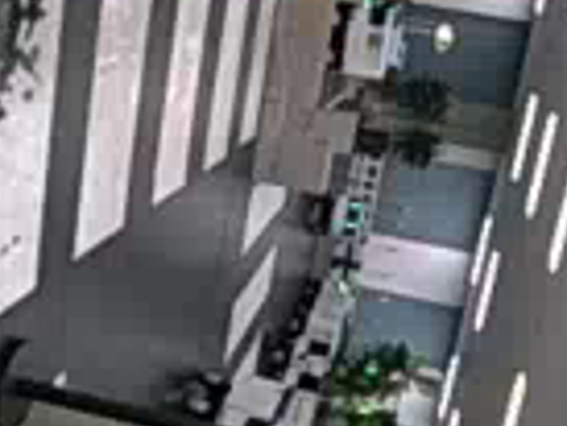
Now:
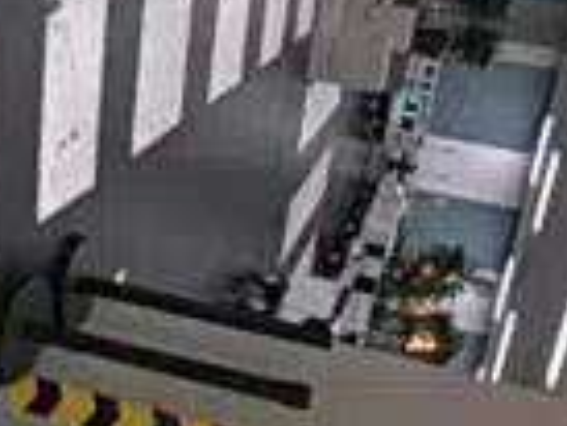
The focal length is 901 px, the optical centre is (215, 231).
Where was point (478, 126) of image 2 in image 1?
[422, 225]
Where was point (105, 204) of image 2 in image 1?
[47, 306]
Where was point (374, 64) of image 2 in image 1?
[317, 166]
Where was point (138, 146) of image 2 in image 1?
[81, 249]
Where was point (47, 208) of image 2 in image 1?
out of view
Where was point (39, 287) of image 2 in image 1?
out of view
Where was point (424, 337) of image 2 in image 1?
out of view
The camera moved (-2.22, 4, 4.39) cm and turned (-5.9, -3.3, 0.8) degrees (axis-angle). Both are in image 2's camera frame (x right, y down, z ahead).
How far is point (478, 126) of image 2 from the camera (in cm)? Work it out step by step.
Same point in image 1: (422, 225)
Lens distortion: small
Corrected for the turn = (422, 225) rotated by (5.9, 3.3, -0.8) degrees = (478, 128)
Shift in y = 128 - 126 = 2 px, too small to triangulate
Depth by eye ≈ 1516.4 cm
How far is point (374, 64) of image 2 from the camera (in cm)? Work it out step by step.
Same point in image 1: (317, 166)
Lens distortion: small
Corrected for the turn = (317, 166) rotated by (5.9, 3.3, -0.8) degrees = (370, 69)
Shift in y = 69 - 64 = 5 px, too small to triangulate
Depth by eye ≈ 664.2 cm
